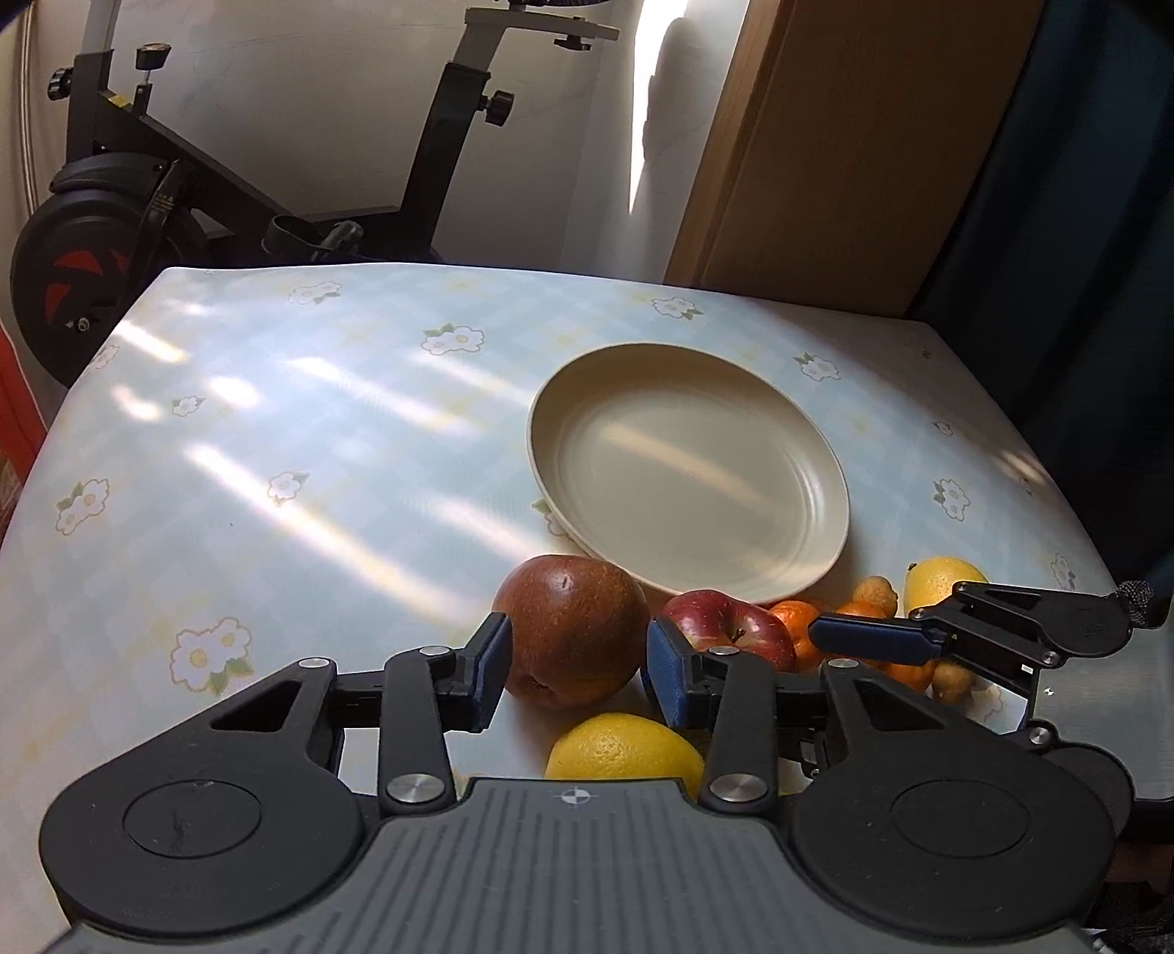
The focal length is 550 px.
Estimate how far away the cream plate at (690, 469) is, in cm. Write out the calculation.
Actual size ~ 19.1 cm
Edges: (540, 392), (838, 555)
Apparent size = sqrt((838 - 540)**2 + (555 - 392)**2) = 340 px
Depth = focal length * actual size / apparent size = 550 * 19.1 / 340 = 30.9 cm
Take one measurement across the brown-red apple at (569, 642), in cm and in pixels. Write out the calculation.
Actual size ~ 5.9 cm
Edges: (565, 711), (575, 555)
Apparent size = sqrt((575 - 565)**2 + (711 - 555)**2) = 156 px
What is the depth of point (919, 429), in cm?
41.2
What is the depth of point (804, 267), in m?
0.513
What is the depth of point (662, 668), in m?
0.120
